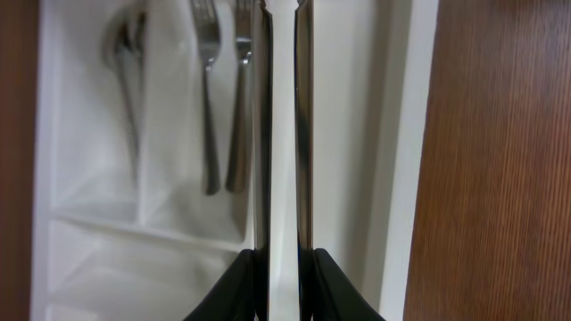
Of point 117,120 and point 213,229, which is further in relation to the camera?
point 117,120

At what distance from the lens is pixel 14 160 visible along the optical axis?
354 millimetres

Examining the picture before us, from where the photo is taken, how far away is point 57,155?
27.3cm

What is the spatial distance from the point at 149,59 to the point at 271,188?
0.586 feet

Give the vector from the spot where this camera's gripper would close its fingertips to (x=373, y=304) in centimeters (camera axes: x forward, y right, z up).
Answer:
(10.2, 6.1, -6.5)

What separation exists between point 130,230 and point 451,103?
1.061ft

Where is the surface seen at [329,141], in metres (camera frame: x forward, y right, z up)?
(0.245, 0.036, 0.017)

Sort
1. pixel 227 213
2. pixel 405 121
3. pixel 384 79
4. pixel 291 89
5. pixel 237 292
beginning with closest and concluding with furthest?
1. pixel 237 292
2. pixel 405 121
3. pixel 384 79
4. pixel 291 89
5. pixel 227 213

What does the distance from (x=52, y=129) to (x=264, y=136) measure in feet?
0.665

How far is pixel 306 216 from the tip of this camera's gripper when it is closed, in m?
0.158

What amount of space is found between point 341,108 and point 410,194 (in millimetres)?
94

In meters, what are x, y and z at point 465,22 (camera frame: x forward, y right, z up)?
(0.218, 0.136, 0.105)

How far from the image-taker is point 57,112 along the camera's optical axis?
0.886 feet

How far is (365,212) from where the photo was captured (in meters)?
0.235

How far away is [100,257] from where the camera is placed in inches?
12.28

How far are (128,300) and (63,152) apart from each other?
0.551 feet

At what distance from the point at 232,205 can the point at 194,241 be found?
0.181 feet

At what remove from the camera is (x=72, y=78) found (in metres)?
0.277

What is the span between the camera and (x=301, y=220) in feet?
0.829

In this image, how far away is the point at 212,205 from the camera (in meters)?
0.276

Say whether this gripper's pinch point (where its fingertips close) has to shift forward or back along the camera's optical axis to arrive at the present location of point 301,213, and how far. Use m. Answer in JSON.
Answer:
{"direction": "forward", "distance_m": 0.157}

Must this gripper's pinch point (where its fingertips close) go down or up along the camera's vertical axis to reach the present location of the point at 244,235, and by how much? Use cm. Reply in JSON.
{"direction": "down", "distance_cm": 3.5}

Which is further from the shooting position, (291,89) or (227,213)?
(227,213)

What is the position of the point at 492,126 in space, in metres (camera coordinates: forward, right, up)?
(0.215, 0.154, 0.026)

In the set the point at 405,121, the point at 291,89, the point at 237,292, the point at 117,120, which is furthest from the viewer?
the point at 117,120

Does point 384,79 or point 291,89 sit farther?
point 291,89

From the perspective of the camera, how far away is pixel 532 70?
0.207 metres
